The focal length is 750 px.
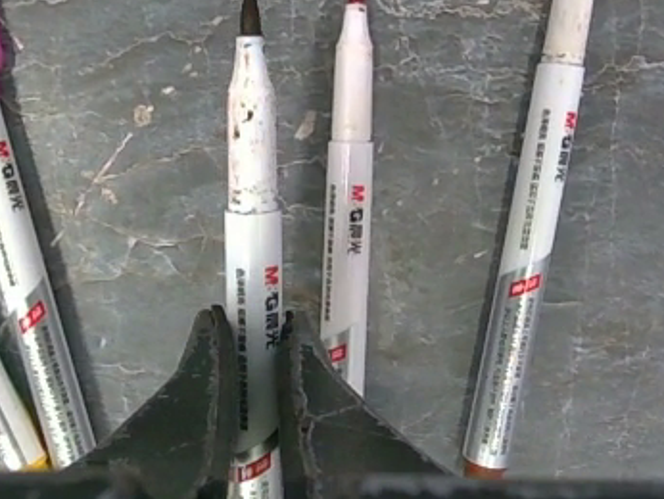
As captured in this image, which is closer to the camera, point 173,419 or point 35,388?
point 173,419

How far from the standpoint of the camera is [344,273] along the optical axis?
165 millimetres

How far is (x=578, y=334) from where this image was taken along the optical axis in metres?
0.184

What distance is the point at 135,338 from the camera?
173 millimetres

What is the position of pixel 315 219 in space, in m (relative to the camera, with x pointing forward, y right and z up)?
(0.172, -0.004, 0.007)

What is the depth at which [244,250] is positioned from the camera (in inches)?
5.23

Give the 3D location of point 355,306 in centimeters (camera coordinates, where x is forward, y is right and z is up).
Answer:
(16.7, 0.5, -1.3)

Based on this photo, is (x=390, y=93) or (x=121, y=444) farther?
(x=390, y=93)

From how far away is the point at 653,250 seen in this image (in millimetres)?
182

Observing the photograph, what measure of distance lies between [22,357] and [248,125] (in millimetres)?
82

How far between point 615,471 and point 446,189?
8.4 cm

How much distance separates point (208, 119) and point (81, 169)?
0.031 meters

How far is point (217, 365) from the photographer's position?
0.363 feet

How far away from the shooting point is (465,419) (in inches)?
7.28

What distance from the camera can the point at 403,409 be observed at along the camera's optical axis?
18.3 centimetres

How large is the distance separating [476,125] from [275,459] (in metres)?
0.086

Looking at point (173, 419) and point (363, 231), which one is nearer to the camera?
point (173, 419)

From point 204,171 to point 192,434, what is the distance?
9.2 cm

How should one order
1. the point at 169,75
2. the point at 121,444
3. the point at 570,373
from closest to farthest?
1. the point at 121,444
2. the point at 169,75
3. the point at 570,373

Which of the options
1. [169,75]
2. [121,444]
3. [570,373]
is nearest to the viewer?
[121,444]

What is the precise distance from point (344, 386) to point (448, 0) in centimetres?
9.8

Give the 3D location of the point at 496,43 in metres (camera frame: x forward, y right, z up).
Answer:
(0.169, 0.036, 0.046)

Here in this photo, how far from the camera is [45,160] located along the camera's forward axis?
0.164 metres
